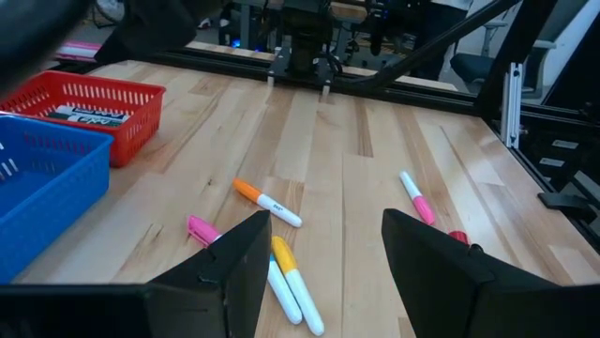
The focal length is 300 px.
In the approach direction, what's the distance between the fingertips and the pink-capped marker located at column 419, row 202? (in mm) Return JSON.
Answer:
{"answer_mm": 207}
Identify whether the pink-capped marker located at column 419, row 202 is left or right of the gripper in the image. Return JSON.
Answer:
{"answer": "right"}
